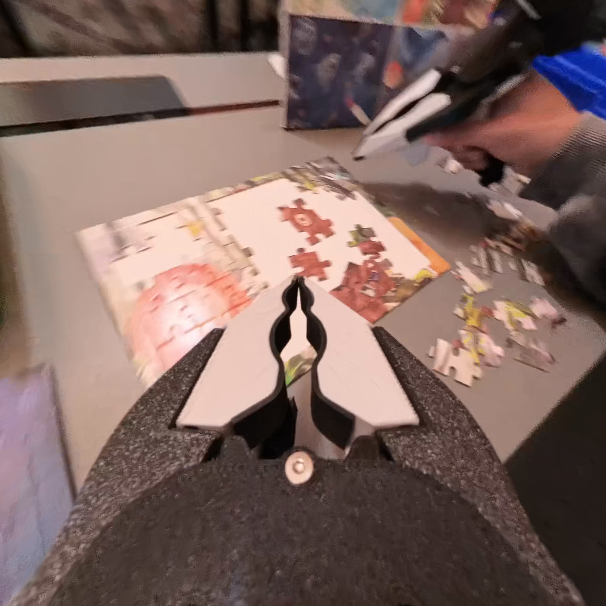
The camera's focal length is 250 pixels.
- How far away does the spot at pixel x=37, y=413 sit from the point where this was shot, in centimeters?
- 16 centimeters.
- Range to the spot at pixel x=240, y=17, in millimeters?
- 1443 millimeters.
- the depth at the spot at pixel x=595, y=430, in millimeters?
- 194 millimeters.
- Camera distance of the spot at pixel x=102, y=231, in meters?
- 0.23 meters.
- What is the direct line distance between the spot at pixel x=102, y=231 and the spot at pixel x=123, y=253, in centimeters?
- 3 centimeters.
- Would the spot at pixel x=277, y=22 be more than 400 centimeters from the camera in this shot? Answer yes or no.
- No.
